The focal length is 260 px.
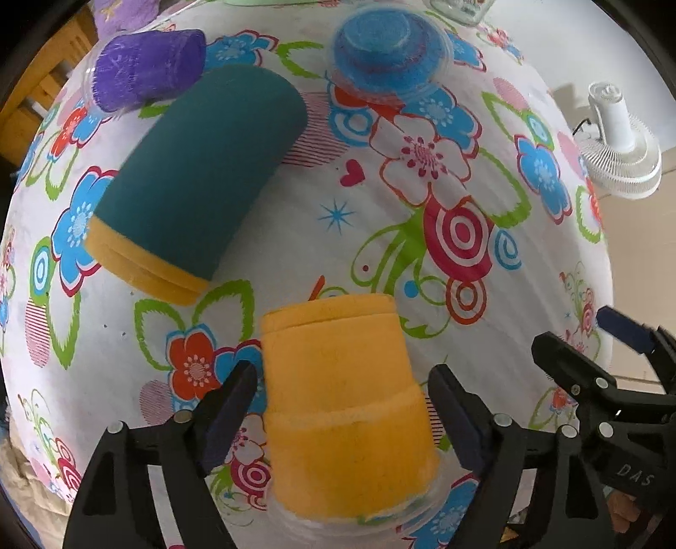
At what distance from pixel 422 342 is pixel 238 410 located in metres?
0.098

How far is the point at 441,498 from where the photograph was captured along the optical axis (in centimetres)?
13.1

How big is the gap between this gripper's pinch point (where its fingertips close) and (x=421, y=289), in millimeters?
58

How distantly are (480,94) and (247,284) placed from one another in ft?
0.814

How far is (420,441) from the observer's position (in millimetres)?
74

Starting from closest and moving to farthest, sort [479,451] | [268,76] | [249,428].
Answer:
[479,451]
[268,76]
[249,428]

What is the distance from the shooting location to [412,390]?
3.18 inches

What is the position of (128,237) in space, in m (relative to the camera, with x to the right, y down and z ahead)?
(-0.072, -0.019, 0.065)

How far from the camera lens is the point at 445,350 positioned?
0.445 feet

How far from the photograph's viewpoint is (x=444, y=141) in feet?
0.474

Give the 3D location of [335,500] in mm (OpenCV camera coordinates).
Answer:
(-1, 64, 62)

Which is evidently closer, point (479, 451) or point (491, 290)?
point (479, 451)

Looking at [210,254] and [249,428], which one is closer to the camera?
[210,254]

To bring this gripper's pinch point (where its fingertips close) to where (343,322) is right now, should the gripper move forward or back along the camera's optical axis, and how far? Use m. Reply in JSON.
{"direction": "back", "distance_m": 0.050}

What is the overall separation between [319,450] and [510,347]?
14.0cm

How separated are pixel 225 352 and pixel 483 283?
15.1 cm

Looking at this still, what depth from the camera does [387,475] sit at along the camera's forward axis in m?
0.065

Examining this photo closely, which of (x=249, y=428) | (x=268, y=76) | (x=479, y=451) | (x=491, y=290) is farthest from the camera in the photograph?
(x=491, y=290)

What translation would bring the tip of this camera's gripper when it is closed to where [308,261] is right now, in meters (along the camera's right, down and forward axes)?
(-0.016, -0.051, -0.002)

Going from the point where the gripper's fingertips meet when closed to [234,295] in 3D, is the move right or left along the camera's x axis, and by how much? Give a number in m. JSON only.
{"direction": "left", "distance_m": 0.053}

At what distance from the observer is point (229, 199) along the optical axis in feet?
0.293

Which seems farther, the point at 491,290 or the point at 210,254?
the point at 491,290

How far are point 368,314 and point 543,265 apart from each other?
6.30 inches

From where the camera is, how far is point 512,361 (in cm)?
14.2

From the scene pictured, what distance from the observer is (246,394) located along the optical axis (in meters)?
0.100

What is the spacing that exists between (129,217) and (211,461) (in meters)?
0.086

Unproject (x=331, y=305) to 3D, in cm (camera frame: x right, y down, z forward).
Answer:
(-0.3, 0.3, 8.1)
